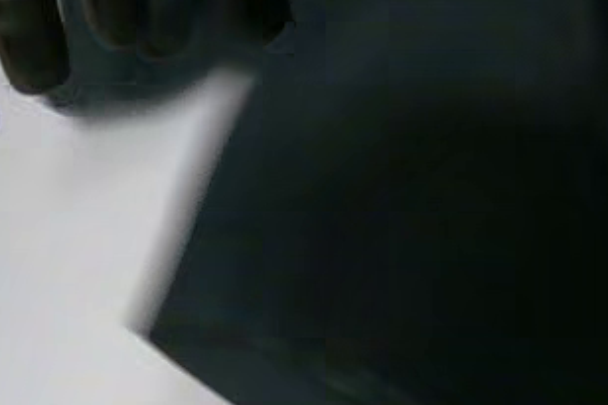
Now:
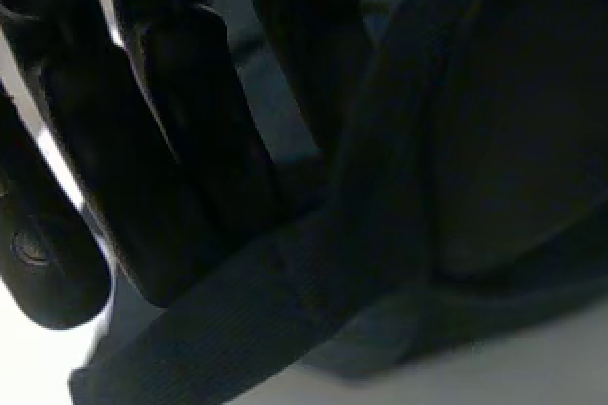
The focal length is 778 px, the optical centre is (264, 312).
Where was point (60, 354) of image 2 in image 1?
[39, 144]
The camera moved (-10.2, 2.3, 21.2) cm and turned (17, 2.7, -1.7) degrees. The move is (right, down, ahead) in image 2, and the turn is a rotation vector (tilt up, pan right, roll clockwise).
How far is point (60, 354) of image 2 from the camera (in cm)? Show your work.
Match in image 1: (39, 144)
Lens distortion: small
With the camera's turn undone = (39, 144) rotated by (-17, -2.7, 1.7) degrees = (5, 370)
Disparity in x = 5 − 60 = -55 px
Pixels from centre = 5 − 264 = -259 px
Depth = (focal length × move right − pixels from centre × move ahead) ÷ disparity = (778 × (-10.2) − (-259) × 21.2) ÷ (-55) = (-7935.6 − (-5490.8)) ÷ (-55) = -2444.8 ÷ (-55) = 44.5 cm
